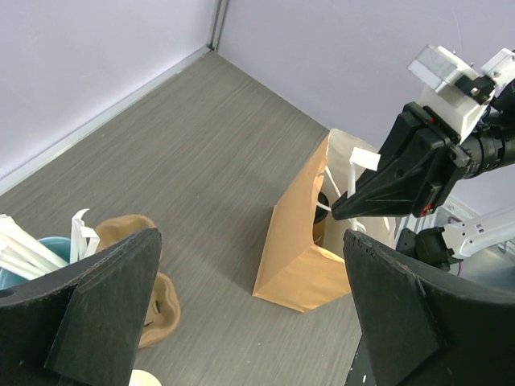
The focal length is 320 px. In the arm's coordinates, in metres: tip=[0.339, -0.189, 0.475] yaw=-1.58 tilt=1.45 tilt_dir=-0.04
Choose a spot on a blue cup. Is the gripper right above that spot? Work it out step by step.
Blue cup: pixel (58, 244)
Spot straight below the gripper: (180, 349)
Gap right in the picture ≈ -0.185 m
Gap up in the picture ≈ 0.104 m
Picture right, in the arm's axes = (cos(yaw), sin(yaw)) = (cos(-1.58), sin(-1.58)) = (-0.009, -1.000)
Picture up, in the arm's axes = (-sin(yaw), cos(yaw)) = (1.000, -0.009)
Move = gap right × picture right + gap up × picture up = -0.185 × (-0.009, -1.000) + 0.104 × (1.000, -0.009) = (0.106, 0.184) m
Target = tip + move = (0.339, -0.189) + (0.106, 0.184) = (0.445, -0.005) m
Distance to move = √(0.106² + 0.184²) = 0.212 m
Lined up (within 0.02 m)? 0.212 ≥ 0.02, so no
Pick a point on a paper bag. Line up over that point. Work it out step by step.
Paper bag: pixel (301, 275)
Spot straight below the gripper: (180, 349)
Gap right in the picture ≈ 0.150 m
Gap up in the picture ≈ 0.083 m
Picture right, in the arm's axes = (cos(yaw), sin(yaw)) = (cos(-1.58), sin(-1.58)) = (-0.009, -1.000)
Picture up, in the arm's axes = (-sin(yaw), cos(yaw)) = (1.000, -0.009)
Move = gap right × picture right + gap up × picture up = 0.150 × (-0.009, -1.000) + 0.083 × (1.000, -0.009) = (0.082, -0.151) m
Target = tip + move = (0.339, -0.189) + (0.082, -0.151) = (0.421, -0.340) m
Distance to move = √(0.082² + (-0.151)²) = 0.172 m
Lined up before the move (within 0.02 m)? 0.172 ≥ 0.02, so no
